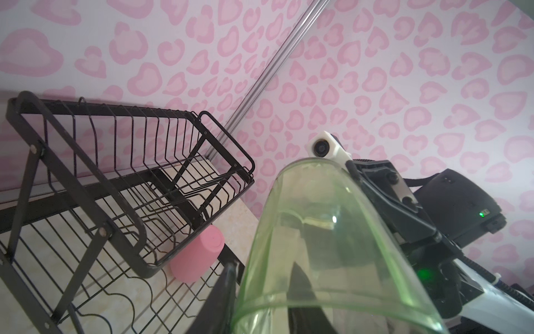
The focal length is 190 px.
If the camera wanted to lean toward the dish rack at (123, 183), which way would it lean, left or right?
left
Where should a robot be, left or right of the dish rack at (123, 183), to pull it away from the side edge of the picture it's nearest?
right
